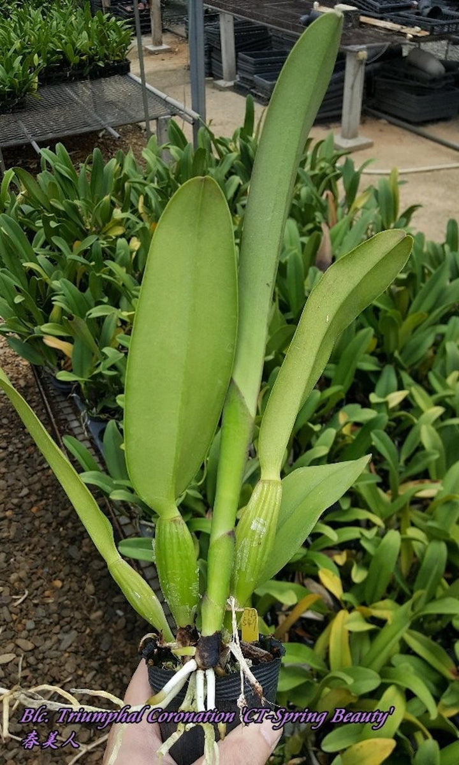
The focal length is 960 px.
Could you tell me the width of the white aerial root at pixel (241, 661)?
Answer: Approx. 0.005 metres.
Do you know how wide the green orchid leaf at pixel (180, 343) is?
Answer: Approx. 0.065 metres.
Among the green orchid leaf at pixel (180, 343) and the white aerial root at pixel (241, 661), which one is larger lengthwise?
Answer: The green orchid leaf.
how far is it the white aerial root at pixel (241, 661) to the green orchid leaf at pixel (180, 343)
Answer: Approx. 0.208 metres.
